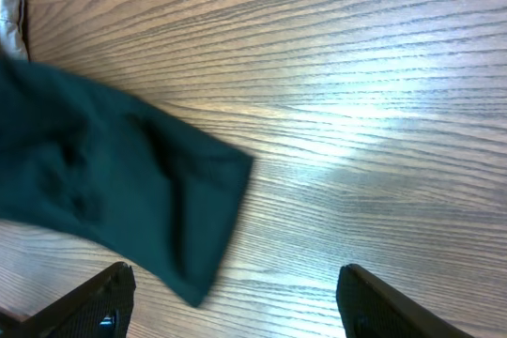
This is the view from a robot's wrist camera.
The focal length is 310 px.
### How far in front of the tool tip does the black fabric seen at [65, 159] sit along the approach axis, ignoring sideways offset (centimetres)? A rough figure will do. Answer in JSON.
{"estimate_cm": 28}

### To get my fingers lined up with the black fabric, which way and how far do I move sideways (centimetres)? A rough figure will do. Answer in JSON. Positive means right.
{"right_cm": -21}

